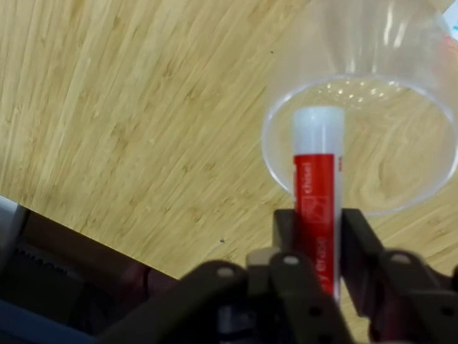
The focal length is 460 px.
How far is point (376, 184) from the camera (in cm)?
22.0
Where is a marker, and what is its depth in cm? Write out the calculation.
Position in the image: (317, 202)
Edges: (295, 203), (341, 203)
Size in the image = 341 - 295 = 46 px
Actual size ~ 1.6 cm
Distance = focal length * actual size / size in the image = 460 * 1.6 / 46 = 16.0 cm
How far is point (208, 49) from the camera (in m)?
0.33
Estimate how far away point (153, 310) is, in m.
0.10
